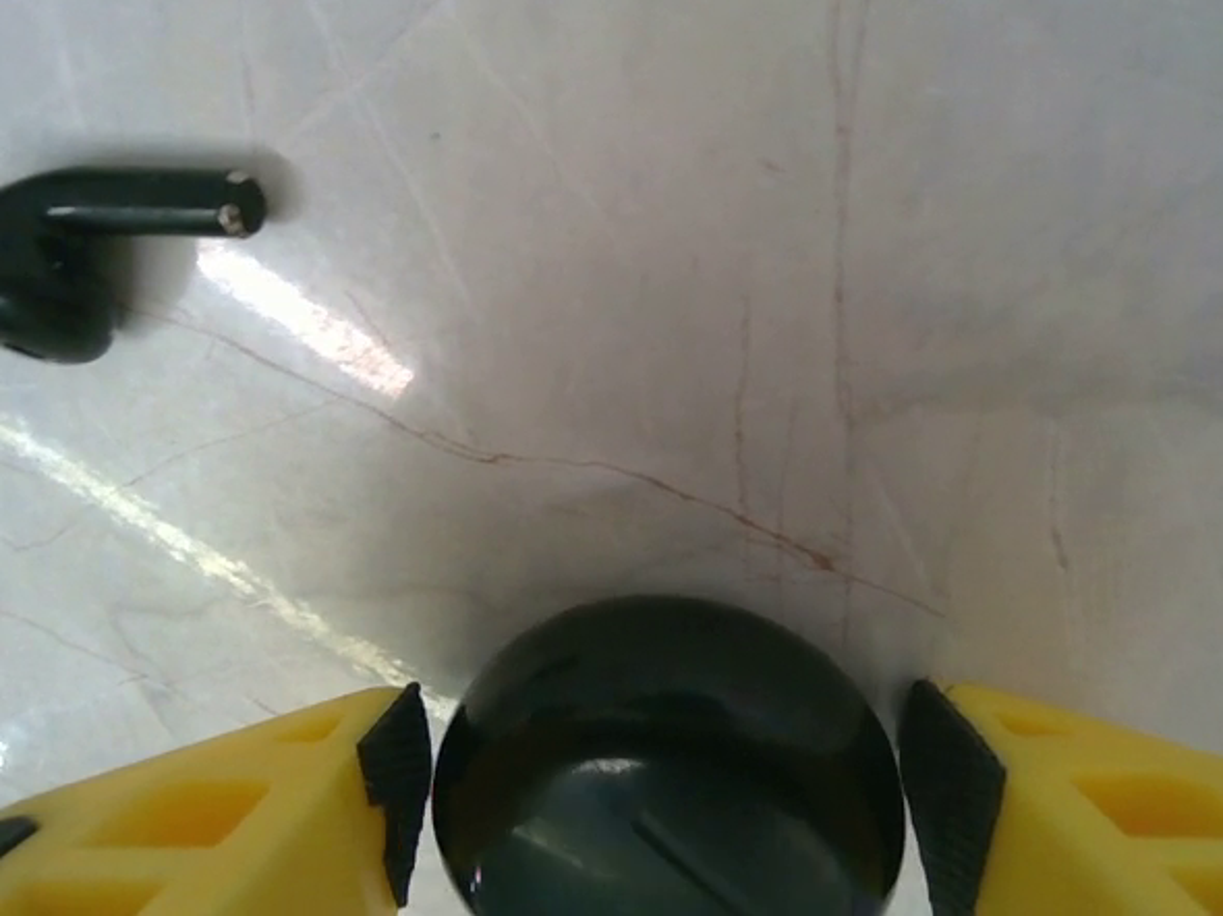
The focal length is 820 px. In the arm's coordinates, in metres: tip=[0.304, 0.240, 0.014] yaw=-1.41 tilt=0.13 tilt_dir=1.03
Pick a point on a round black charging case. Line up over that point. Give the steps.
Round black charging case: pixel (668, 761)
Where the gripper would land: (666, 728)
Offset right in the image ≈ 0.002 m
Offset up in the image ≈ 0.011 m (measured parallel to the ground, though from here the point appears below the landing spot)
Image right, in the arm's axes = (cos(yaw), sin(yaw)) = (cos(-1.41), sin(-1.41)) = (0.160, -0.987)
Image up, in the arm's axes = (-sin(yaw), cos(yaw)) = (0.987, 0.160)
Move = offset right * image right + offset up * image up = 0.002 * (0.160, -0.987) + 0.011 * (0.987, 0.160) = (0.011, 0.000) m
New position = tip + move = (0.304, 0.240) + (0.011, 0.000) = (0.315, 0.240) m
Distance to move = sqrt(0.011^2 + 0.000^2) = 0.011 m
Already lined up (within 0.02 m)? 0.011 < 0.02, so yes
